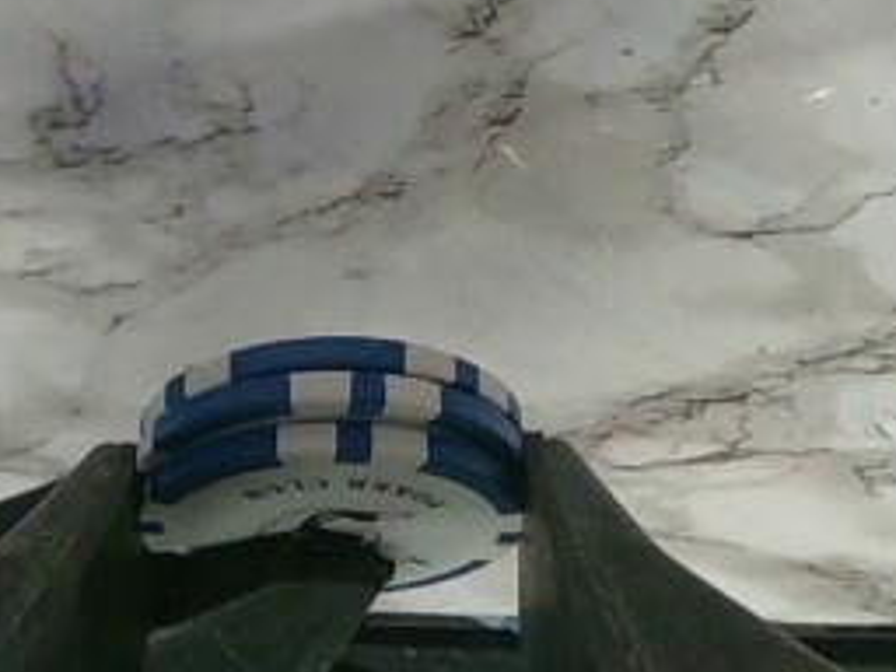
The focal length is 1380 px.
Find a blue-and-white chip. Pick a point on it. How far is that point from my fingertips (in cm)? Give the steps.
Where the fingertips would meet: at (341, 469), depth ≈ 14.9 cm
Blue-and-white chip: at (274, 400), depth ≈ 12.7 cm
Forward = object depth - fingertip depth = 12.7 - 14.9 = -2.2 cm
Right of the fingertips ≈ -0.5 cm
Down from the fingertips ≈ -0.9 cm
Straight-line distance = √(forward² + right² + down²) = √((-2.2)² + (-0.5)² + (-0.9)²) = 2.4 cm
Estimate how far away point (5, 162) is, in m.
0.263
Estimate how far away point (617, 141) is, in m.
0.214
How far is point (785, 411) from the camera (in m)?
0.263
